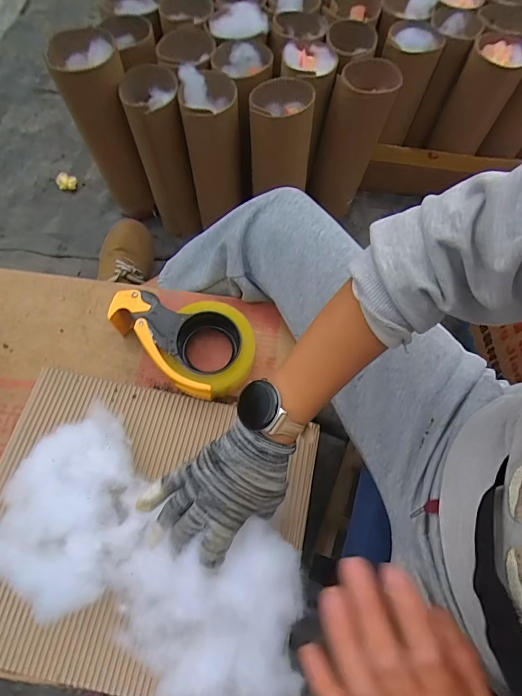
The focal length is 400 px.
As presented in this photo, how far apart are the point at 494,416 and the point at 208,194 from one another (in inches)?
23.58

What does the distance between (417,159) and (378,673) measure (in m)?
0.877

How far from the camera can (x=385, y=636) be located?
0.209 m

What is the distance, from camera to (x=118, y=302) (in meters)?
0.460

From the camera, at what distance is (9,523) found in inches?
12.98

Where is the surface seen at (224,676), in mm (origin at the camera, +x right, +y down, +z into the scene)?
(-29, 259, 313)

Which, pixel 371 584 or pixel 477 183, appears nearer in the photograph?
pixel 371 584

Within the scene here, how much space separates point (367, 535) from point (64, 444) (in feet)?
1.384

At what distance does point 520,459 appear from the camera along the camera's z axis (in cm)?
27.4

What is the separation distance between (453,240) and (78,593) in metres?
0.395

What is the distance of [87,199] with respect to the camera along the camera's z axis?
0.833 metres

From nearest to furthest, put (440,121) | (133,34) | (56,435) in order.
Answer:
(56,435)
(133,34)
(440,121)

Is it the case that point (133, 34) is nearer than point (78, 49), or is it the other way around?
point (78, 49)

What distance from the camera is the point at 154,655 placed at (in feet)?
1.124

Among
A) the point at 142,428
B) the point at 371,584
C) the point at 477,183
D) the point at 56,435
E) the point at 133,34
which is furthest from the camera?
the point at 133,34

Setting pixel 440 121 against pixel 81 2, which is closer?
pixel 440 121

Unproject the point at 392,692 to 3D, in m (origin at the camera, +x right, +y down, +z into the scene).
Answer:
(0.069, 0.179, 0.207)

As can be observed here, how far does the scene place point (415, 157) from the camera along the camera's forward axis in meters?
0.821

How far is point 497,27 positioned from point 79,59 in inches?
27.48

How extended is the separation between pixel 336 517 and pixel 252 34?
0.772 metres

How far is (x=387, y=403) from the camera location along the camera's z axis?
0.434m

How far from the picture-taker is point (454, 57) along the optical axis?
691 millimetres

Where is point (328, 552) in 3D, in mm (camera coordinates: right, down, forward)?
(103, 315, 610)
